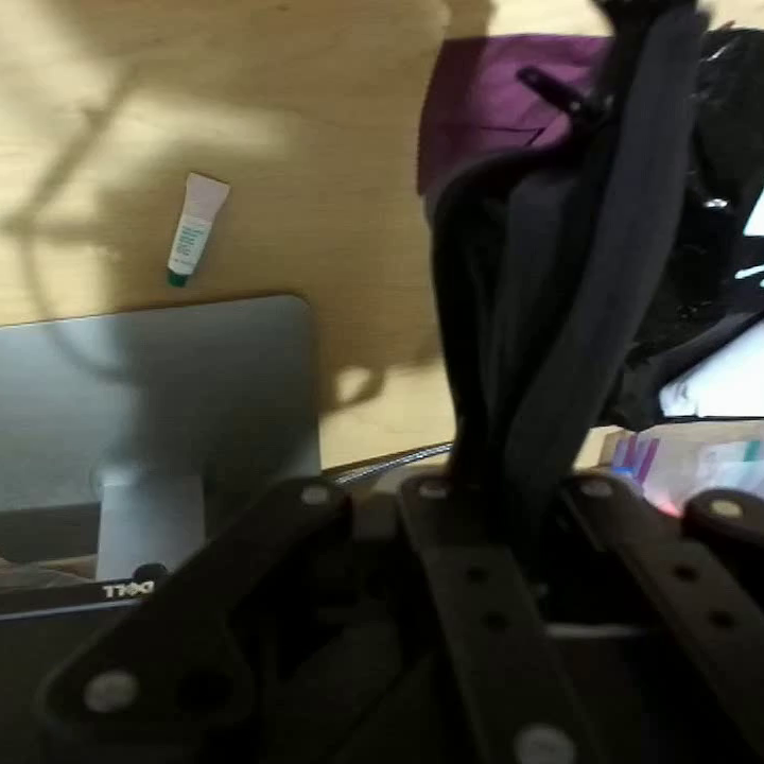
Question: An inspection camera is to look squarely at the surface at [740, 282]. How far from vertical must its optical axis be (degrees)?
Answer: 8 degrees

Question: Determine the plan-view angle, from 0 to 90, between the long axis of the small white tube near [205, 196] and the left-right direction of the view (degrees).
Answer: 68 degrees

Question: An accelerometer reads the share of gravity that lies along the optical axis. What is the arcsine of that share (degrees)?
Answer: 52 degrees

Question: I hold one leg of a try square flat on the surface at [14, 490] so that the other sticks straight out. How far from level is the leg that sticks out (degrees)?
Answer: 89 degrees

